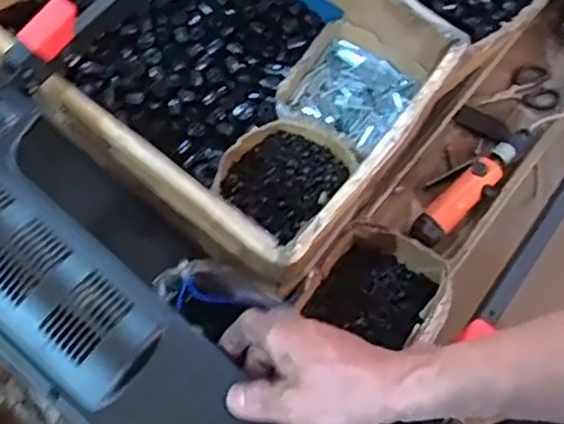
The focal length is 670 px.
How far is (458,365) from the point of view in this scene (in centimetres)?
45.4

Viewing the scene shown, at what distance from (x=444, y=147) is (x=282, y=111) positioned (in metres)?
0.269

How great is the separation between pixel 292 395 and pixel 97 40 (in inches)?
21.86

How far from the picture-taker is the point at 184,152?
0.828m

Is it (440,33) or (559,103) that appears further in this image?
(559,103)

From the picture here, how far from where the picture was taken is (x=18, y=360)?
1.755ft

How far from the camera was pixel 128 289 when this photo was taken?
0.548 metres

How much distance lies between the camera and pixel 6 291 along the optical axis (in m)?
0.542

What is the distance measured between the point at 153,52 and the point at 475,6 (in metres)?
0.448

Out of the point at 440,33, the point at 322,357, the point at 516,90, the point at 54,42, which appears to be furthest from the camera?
the point at 516,90

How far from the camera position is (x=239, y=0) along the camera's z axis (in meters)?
0.858

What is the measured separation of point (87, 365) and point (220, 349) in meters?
0.108

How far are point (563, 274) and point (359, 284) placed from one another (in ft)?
4.110

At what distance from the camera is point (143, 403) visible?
0.534m

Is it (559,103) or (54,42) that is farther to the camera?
(559,103)

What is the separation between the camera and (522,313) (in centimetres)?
185.6

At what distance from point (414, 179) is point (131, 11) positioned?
0.439 m

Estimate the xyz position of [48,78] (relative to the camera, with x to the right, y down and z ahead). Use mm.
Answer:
(-235, -135, 650)

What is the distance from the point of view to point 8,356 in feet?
1.762

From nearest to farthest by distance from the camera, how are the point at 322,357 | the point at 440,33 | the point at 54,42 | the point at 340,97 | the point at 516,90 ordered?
the point at 322,357 → the point at 54,42 → the point at 440,33 → the point at 340,97 → the point at 516,90

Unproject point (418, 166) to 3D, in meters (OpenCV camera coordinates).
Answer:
(0.190, -0.067, 0.943)

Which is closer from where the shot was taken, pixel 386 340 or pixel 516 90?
pixel 386 340

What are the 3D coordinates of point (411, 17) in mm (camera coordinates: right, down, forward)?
(150, -228, 767)
